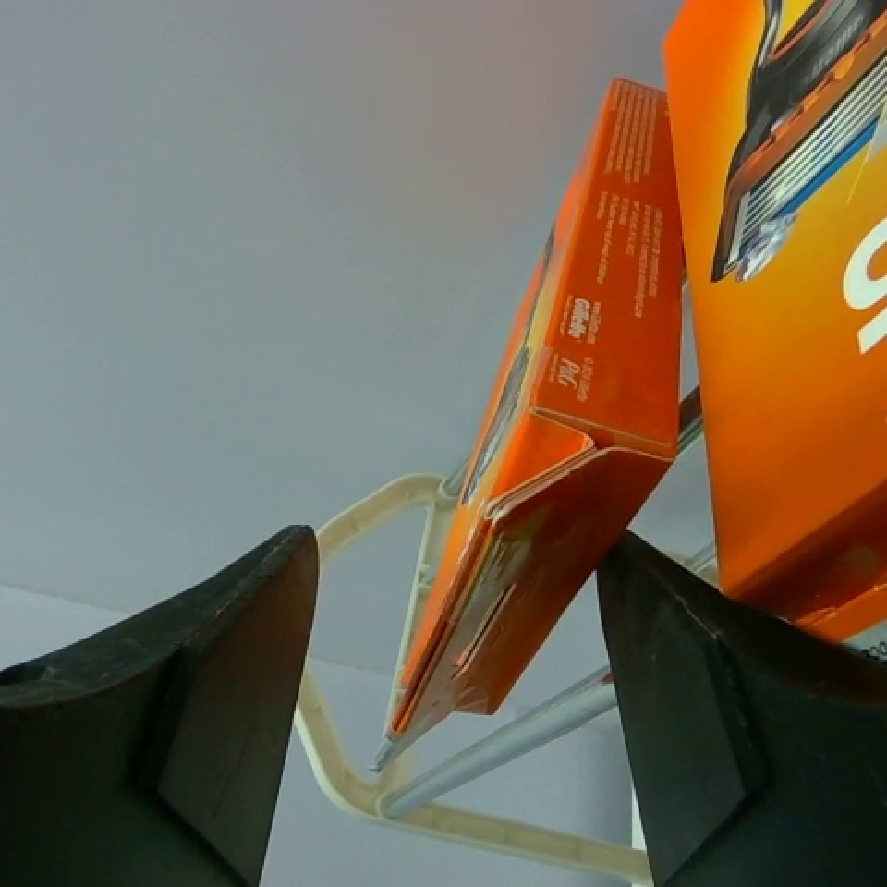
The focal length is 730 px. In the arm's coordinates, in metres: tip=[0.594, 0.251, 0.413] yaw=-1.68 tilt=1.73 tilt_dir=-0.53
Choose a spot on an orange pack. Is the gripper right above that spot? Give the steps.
Orange pack: pixel (865, 139)
Spot straight below the gripper: (542, 565)
Error right in the picture ~ 0.092 m
Error up in the picture ~ -0.023 m (measured parallel to the ground, though from here the point appears above the landing spot)
Picture right, in the arm's axes = (cos(yaw), sin(yaw)) = (cos(-1.68), sin(-1.68)) = (-0.109, -0.994)
Picture up, in the arm's axes = (-sin(yaw), cos(yaw)) = (0.994, -0.109)
Move = error right * picture right + error up * picture up = 0.092 * (-0.109, -0.994) + (-0.023) * (0.994, -0.109) = (-0.033, -0.089) m
Target = tip + move = (0.594, 0.251) + (-0.033, -0.089) = (0.561, 0.162) m
Distance to move = sqrt((-0.033)**2 + (-0.089)**2) = 0.095 m
Lined up (within 0.02 m)? 0.095 >= 0.02, so no
